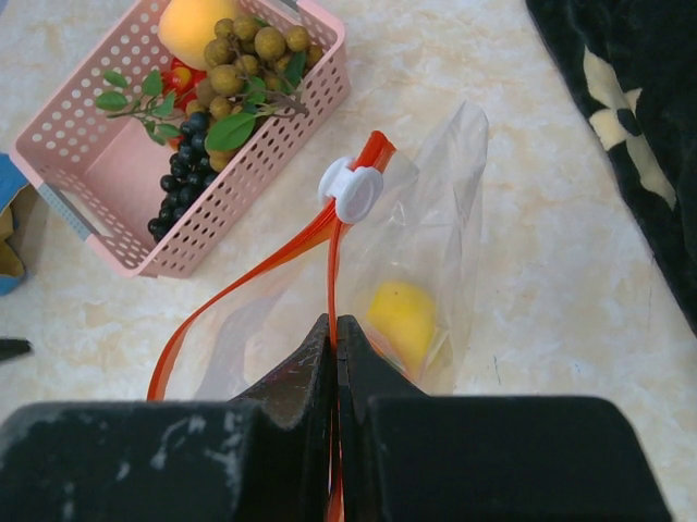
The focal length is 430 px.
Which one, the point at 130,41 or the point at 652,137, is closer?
the point at 652,137

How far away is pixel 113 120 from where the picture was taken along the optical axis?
0.47 m

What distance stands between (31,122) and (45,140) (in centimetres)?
2.2

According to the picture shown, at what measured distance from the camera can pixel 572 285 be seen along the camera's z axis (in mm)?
372

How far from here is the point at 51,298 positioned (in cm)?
47.0

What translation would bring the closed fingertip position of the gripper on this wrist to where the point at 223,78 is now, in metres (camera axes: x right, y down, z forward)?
(-0.102, -0.178, 0.211)

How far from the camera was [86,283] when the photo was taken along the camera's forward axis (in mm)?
465

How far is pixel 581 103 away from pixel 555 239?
0.431 feet

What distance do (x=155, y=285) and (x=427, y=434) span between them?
467 mm

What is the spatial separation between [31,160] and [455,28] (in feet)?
1.47

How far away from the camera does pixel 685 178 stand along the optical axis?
0.31 metres

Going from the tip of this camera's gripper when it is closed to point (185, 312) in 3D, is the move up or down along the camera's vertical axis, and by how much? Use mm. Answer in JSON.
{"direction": "down", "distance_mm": 29}

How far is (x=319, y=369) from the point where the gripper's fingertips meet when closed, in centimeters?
5.5

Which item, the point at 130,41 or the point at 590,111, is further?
the point at 130,41

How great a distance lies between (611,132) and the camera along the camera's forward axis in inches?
14.73

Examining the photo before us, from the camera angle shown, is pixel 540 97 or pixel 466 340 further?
pixel 540 97

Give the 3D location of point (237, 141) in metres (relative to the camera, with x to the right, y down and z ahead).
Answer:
(-0.092, -0.102, 0.355)

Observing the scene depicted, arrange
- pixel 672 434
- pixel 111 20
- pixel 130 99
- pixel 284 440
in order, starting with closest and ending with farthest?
pixel 284 440 < pixel 672 434 < pixel 130 99 < pixel 111 20

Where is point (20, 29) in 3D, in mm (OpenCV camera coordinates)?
(-433, -310, 558)

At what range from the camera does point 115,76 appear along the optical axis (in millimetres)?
432

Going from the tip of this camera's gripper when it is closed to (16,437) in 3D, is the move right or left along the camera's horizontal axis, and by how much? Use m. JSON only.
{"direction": "left", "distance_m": 0.021}

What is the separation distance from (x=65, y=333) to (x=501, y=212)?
0.47m

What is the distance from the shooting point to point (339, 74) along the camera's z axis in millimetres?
403

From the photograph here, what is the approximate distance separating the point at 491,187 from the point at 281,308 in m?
0.23

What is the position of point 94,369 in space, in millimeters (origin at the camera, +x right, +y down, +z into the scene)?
(-267, 110, 444)

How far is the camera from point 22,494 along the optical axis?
29mm

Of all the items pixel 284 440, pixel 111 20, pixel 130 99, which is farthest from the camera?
pixel 111 20
